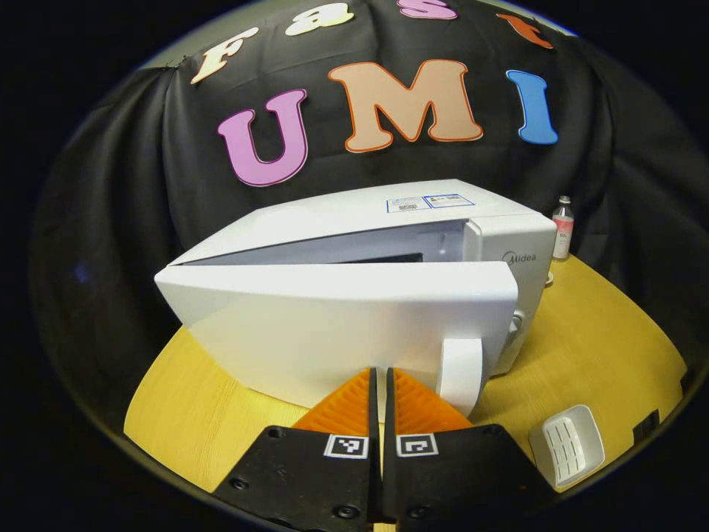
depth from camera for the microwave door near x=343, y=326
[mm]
125 mm.
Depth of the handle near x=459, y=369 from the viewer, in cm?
10.1 cm.
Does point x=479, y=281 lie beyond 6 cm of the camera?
Yep.
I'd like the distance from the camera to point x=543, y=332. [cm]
26.9 cm.
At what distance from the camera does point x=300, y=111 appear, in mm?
464 mm.
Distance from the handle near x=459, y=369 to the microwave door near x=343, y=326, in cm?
6.7 cm.
